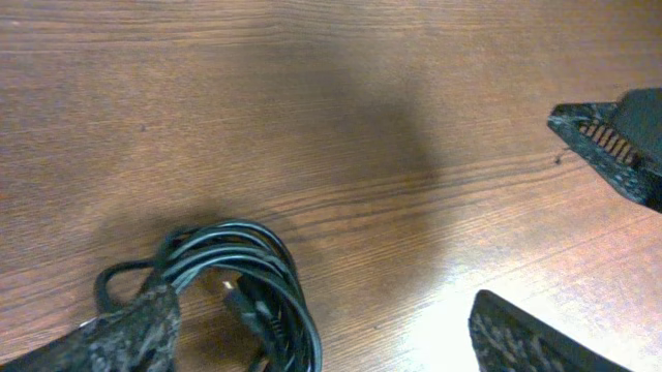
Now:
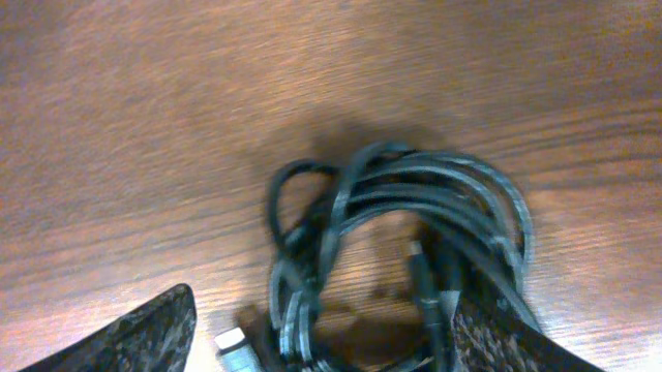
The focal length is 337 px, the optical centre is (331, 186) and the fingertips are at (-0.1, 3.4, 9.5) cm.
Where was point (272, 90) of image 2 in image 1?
[84, 186]
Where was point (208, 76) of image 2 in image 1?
[25, 177]
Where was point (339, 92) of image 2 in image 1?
[139, 186]
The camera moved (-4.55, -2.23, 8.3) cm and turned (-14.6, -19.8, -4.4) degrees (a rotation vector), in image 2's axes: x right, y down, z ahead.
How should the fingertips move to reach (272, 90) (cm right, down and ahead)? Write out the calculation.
In image 1: (84, 186)
Lens distortion: too large to triangulate
Estimated depth ≈ 15.1 cm
Right of the camera = (x − centre x) × depth / focal length = (272 − 331) × 15.1 / 337 = -2.6 cm
Down from the camera = (y − centre y) × depth / focal length = (90 − 186) × 15.1 / 337 = -4.3 cm
Offset = (right, down, depth) − fingertips = (-2.6, -4.3, 15.1) − (-0.1, 3.4, 9.5) = (-2.5, -7.7, 5.6) cm
Would closing now pinch that exact spot? no
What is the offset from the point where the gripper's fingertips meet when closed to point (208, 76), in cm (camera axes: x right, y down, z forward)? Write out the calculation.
In image 1: (25, 177)
Lens distortion: small, but there's too little parallax to triangulate reliably
Estimated depth ≈ 15.1 cm
Right of the camera = (x − centre x) × depth / focal length = (208 − 331) × 15.1 / 337 = -5.5 cm
Down from the camera = (y − centre y) × depth / focal length = (76 − 186) × 15.1 / 337 = -4.9 cm
Offset = (right, down, depth) − fingertips = (-5.5, -4.9, 15.1) − (-0.1, 3.4, 9.5) = (-5.4, -8.3, 5.6) cm
Would closing now pinch that exact spot? no
